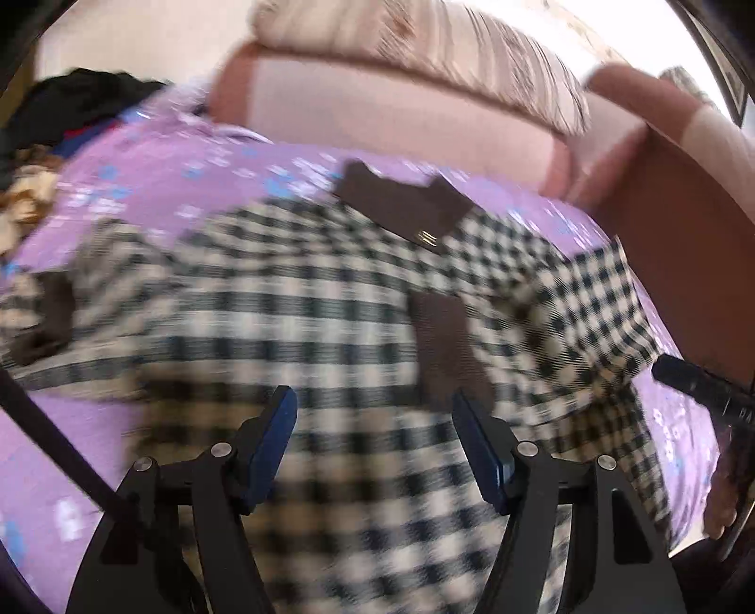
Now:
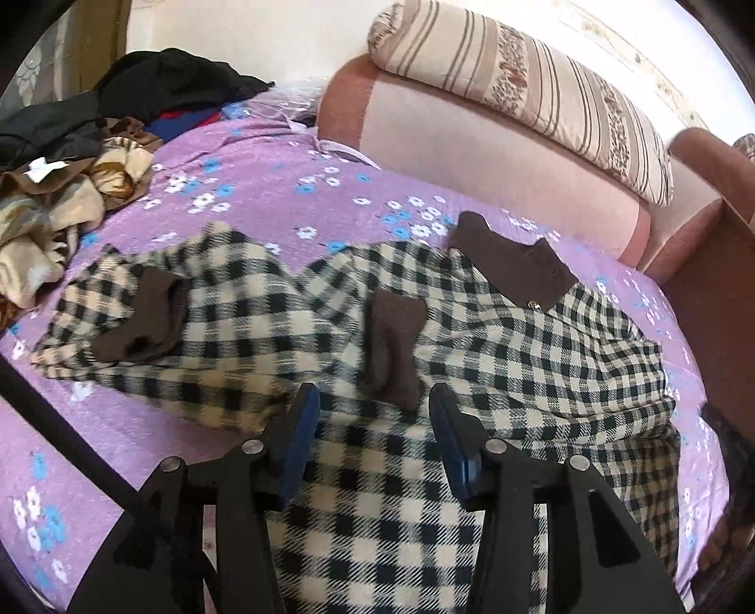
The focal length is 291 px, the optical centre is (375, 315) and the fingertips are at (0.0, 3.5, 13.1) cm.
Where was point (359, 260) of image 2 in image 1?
[226, 219]
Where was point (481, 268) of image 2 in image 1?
[363, 210]
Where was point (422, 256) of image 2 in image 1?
[297, 208]
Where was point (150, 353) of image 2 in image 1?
[47, 346]
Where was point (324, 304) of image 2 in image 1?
[200, 270]
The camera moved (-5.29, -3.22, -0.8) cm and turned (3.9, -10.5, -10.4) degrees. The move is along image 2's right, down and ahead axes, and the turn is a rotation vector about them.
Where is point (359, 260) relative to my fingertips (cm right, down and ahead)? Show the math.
Same point in image 1: (226, 219)
Lens distortion: too large to triangulate
Depth by eye ~ 24.3 cm
Right of the camera = (x - centre x) * depth / focal length = (359 - 375) * 24.3 / 291 = -1.3 cm
Down from the camera = (y - centre y) * depth / focal length = (260 - 315) * 24.3 / 291 = -4.6 cm
From the fingertips = (right, down, depth) - fingertips = (-1.3, -4.6, 24.3) - (0.0, 3.5, 13.1) = (-1.3, -8.1, 11.2) cm
Would closing now pinch that exact spot? no
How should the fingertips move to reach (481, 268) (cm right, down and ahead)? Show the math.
Same point in image 1: (363, 210)
Lens distortion: too large to triangulate
Depth by eye ~ 28.2 cm
Right of the camera ~ 10.9 cm
Down from the camera ~ -4.9 cm
From the fingertips = (right, down, depth) - fingertips = (10.9, -4.9, 28.2) - (0.0, 3.5, 13.1) = (10.9, -8.4, 15.1) cm
Would closing now pinch that exact spot? no
